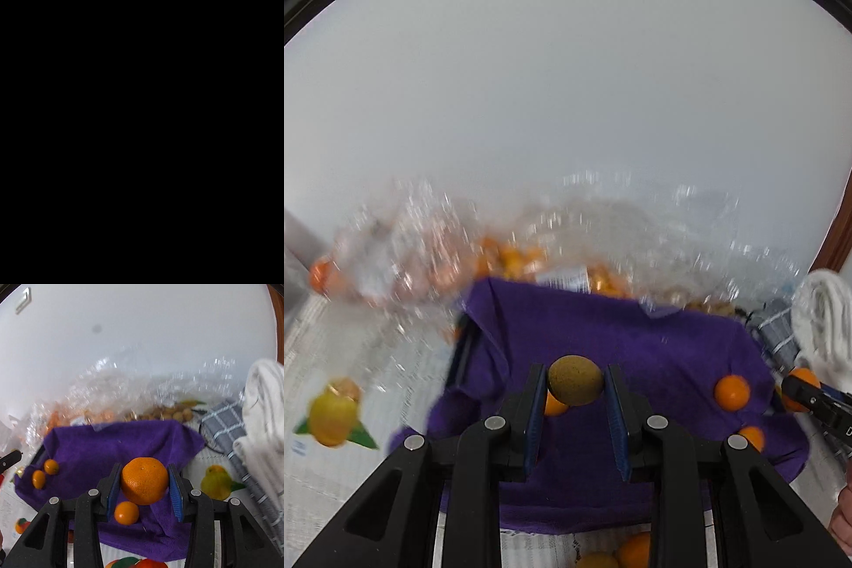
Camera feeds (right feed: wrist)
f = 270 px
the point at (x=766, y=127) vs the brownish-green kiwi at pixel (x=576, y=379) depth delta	174 millimetres
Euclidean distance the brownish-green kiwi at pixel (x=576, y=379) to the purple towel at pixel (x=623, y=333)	179 millimetres
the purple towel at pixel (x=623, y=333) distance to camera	283 millimetres
